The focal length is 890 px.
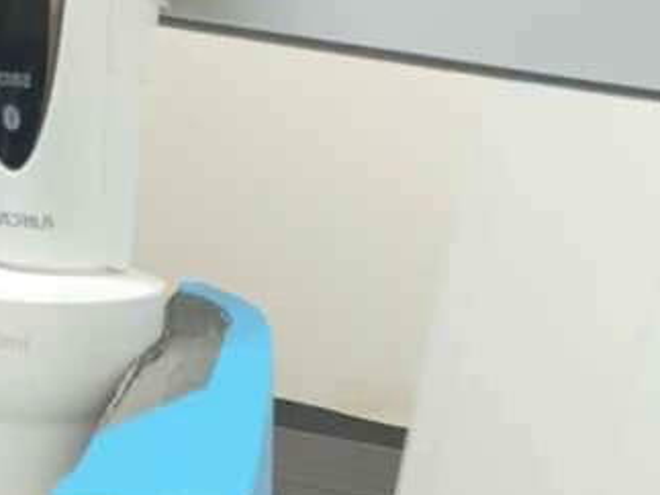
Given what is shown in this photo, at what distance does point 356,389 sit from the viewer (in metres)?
1.01

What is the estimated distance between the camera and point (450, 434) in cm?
44.1

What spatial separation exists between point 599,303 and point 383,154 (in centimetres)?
62.1

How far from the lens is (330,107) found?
0.95m

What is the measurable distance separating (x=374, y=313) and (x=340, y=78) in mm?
261

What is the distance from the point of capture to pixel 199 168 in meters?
1.01

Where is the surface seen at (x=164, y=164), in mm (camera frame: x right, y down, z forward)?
(-189, -95, 1023)

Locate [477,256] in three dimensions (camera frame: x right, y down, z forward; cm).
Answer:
(7.1, 0.4, 42.6)

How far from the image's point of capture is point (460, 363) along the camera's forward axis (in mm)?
435

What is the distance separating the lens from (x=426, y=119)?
0.92m

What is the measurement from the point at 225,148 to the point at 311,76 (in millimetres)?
131

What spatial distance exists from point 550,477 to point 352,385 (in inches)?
25.99

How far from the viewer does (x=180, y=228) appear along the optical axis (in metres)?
1.04

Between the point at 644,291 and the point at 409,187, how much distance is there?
63.5cm

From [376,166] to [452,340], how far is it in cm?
51.9

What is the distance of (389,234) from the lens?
37.84 inches

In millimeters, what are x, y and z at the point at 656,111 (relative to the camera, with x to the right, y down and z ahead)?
(115, -48, 310)

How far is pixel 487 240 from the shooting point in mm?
418
